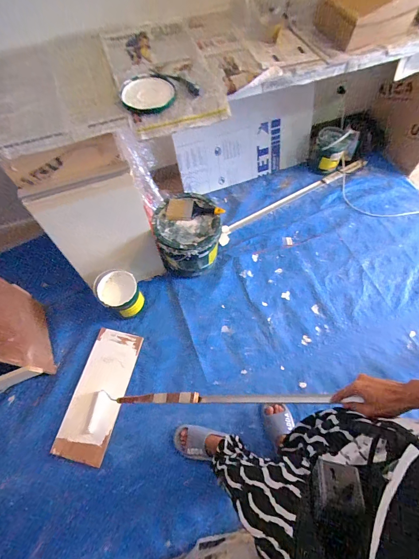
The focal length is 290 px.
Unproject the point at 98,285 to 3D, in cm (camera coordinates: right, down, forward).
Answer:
(-52.5, 2.6, 136.8)

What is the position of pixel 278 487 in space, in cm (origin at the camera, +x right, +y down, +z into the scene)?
(13.0, 39.2, 54.6)

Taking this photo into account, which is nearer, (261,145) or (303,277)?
(303,277)

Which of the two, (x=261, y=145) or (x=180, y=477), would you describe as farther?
(x=261, y=145)

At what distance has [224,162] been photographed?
5.638 feet

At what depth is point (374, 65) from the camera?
111.6 centimetres

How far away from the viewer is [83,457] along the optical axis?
121.2 centimetres

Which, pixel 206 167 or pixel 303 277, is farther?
pixel 206 167

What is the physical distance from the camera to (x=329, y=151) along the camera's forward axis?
1.831m

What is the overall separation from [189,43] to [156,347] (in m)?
1.258

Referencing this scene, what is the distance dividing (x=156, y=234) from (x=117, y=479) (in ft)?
3.437

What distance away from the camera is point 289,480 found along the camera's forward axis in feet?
1.767

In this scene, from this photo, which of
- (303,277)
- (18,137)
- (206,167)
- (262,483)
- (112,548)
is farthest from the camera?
(206,167)

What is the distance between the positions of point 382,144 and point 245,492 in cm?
209.2

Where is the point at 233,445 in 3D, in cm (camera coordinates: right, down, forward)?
(8.6, 60.1, 105.3)

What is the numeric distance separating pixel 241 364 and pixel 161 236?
2.307 feet

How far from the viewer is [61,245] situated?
1.246m

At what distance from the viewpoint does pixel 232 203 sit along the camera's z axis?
70.99 inches

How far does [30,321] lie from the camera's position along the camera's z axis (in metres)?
1.317

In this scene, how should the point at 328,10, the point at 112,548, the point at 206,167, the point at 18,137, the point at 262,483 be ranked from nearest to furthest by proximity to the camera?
1. the point at 262,483
2. the point at 18,137
3. the point at 328,10
4. the point at 112,548
5. the point at 206,167

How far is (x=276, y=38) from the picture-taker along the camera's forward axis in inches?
39.97

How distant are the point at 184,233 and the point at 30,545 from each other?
52.99 inches

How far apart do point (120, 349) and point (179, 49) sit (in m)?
1.256
